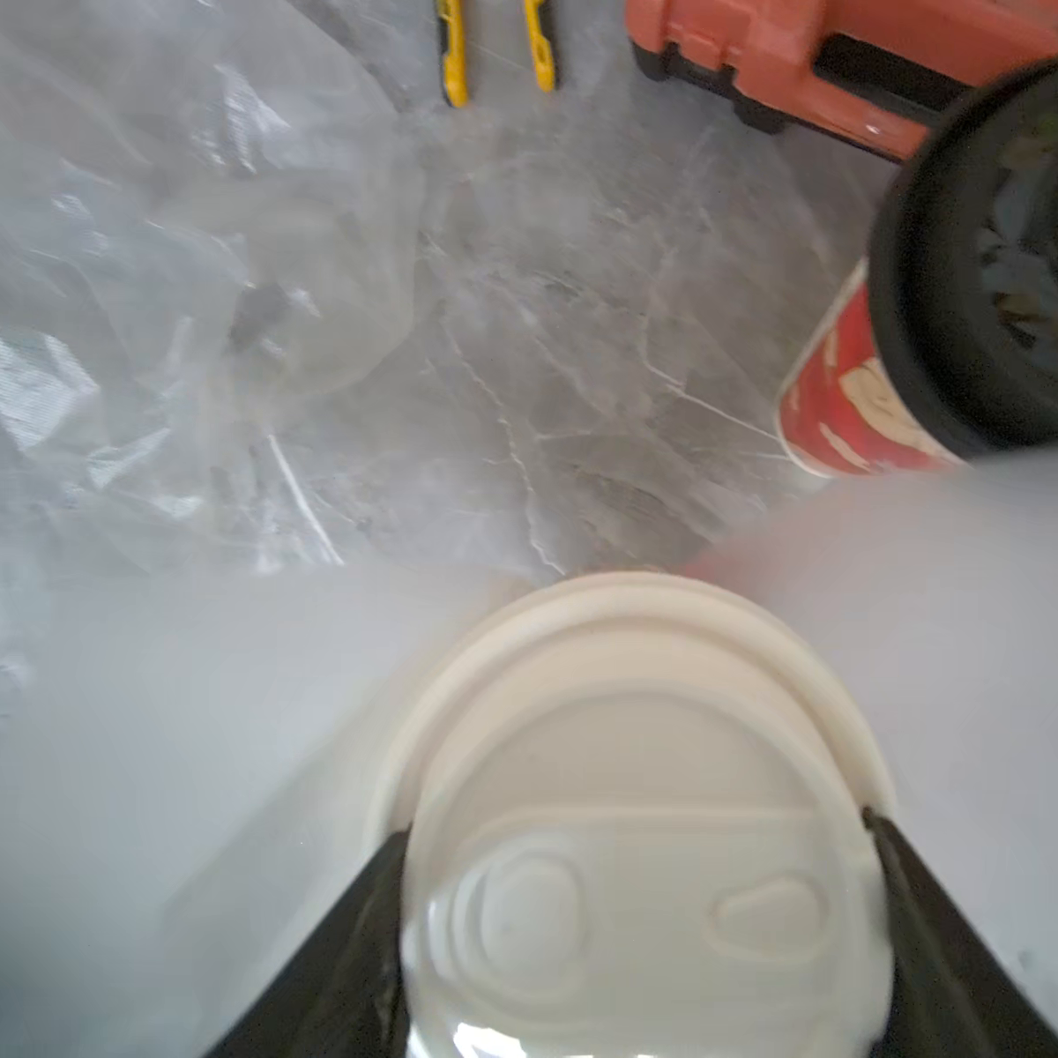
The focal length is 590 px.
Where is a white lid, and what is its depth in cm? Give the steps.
Pixel: (647, 894)
Endpoints: (413, 815), (859, 815)
Apparent span = 859 - 413 = 446 px
Real span ≈ 6.3 cm
Depth = focal length × real span / apparent span = 590 × 6.3 / 446 = 8.3 cm
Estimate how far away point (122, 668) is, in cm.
31.7
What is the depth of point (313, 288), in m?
0.306
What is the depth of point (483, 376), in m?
0.308
